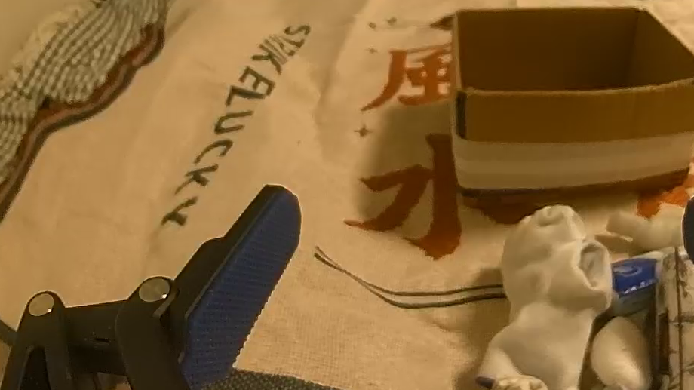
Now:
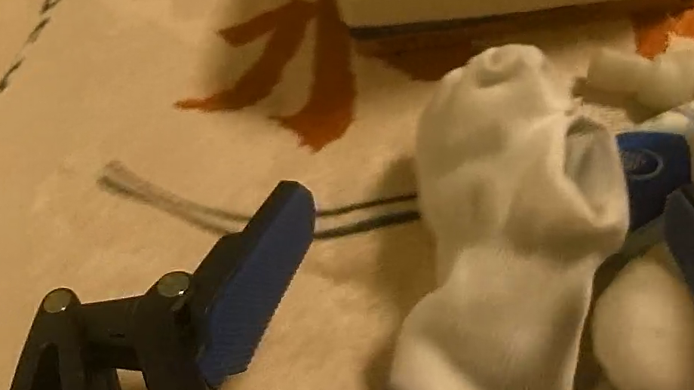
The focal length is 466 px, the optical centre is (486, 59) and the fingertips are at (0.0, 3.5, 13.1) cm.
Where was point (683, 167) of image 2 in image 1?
[651, 273]
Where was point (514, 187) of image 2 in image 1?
[553, 274]
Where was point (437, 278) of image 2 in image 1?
[509, 320]
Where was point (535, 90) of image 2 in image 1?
[568, 229]
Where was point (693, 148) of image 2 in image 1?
[659, 265]
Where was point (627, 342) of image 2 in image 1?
[607, 356]
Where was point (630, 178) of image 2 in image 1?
[616, 273]
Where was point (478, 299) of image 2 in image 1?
[530, 328]
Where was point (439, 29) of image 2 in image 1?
[516, 194]
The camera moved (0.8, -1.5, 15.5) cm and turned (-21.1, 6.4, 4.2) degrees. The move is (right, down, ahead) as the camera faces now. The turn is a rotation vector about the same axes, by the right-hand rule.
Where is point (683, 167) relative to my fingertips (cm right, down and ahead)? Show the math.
Match in image 1: (651, 273)
Lens distortion: too large to triangulate
Depth ≈ 16.3 cm
Right of the camera ≈ 7.5 cm
Down from the camera ≈ 4.1 cm
Offset = (right, down, depth) − fingertips = (7.5, 4.1, 16.3) − (0.0, 3.5, 13.1) = (7.5, 0.6, 3.2) cm
Between the fingers? no
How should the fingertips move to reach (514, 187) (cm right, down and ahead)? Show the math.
Match in image 1: (553, 274)
Lens distortion: too large to triangulate
Depth ≈ 13.6 cm
Right of the camera = (x − centre x) × depth / focal length = (514 − 486) × 13.6 / 466 = 0.8 cm
Down from the camera = (y − centre y) × depth / focal length = (187 − 59) × 13.6 / 466 = 3.7 cm
Offset = (right, down, depth) − fingertips = (0.8, 3.7, 13.6) − (0.0, 3.5, 13.1) = (0.8, 0.2, 0.5) cm
Between the fingers? yes
